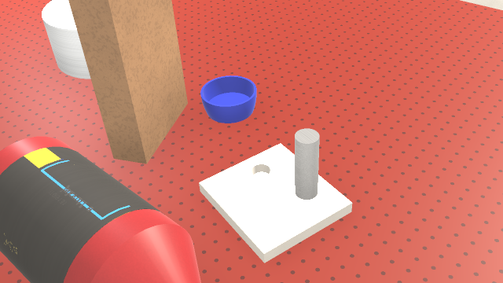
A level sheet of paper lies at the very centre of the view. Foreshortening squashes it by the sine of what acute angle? 39°.
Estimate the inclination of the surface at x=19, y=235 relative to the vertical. 36°.
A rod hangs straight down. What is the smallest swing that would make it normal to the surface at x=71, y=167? 22°.
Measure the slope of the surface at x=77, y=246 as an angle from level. 28°.
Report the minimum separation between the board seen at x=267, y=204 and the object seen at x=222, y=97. 5 cm.
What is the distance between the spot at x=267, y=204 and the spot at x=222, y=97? 13 cm.
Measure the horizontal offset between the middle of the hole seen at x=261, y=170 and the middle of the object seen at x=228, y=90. 9 cm.
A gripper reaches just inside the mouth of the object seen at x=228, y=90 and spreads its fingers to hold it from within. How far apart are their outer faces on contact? 4 cm.
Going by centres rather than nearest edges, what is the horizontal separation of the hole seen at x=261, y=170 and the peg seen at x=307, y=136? 4 cm.
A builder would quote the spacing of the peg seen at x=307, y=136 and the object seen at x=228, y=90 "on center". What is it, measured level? 12 cm.
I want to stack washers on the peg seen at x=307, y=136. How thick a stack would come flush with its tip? 4 cm.
